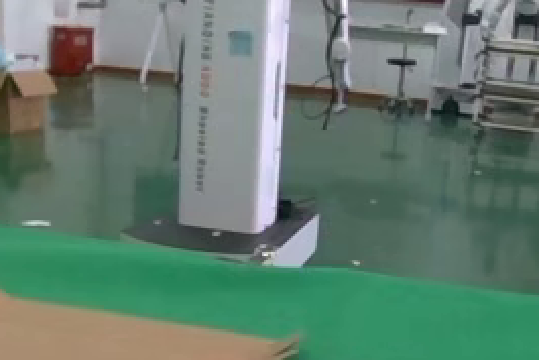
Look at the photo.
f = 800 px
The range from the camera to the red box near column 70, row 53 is 7009 millimetres.
